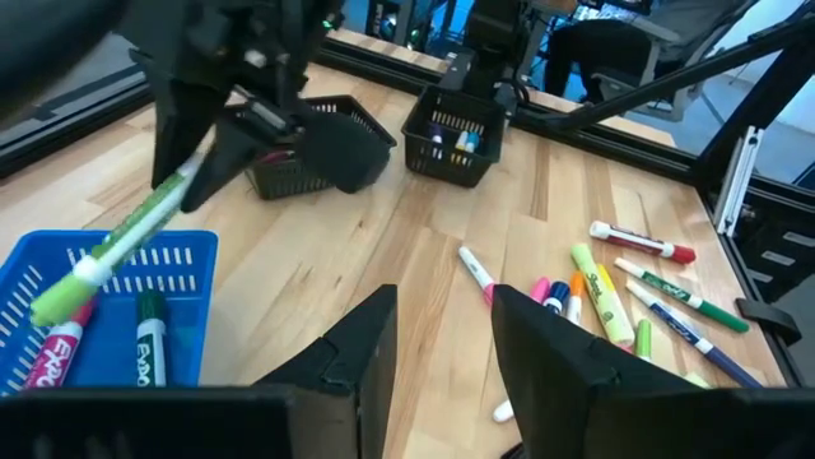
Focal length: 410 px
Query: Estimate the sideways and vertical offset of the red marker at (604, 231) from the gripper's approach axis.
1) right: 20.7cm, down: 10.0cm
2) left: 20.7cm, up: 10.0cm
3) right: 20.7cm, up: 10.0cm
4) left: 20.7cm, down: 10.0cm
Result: 1
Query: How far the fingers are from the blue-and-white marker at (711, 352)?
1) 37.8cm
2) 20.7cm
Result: 1
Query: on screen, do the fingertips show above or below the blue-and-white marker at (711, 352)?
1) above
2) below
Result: 1
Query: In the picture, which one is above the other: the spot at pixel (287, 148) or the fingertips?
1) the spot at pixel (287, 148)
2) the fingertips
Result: 1
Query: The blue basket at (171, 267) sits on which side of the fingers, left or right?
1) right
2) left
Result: 2
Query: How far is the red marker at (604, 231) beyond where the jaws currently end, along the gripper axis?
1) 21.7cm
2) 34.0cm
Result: 2
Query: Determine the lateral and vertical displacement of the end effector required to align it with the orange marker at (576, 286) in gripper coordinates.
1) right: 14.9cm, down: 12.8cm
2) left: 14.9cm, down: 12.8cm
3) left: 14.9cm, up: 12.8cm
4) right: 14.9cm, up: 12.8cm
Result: 1
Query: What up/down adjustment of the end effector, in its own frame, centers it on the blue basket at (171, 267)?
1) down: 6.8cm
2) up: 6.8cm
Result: 1
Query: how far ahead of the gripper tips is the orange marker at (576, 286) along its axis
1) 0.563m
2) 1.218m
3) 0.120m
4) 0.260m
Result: 4
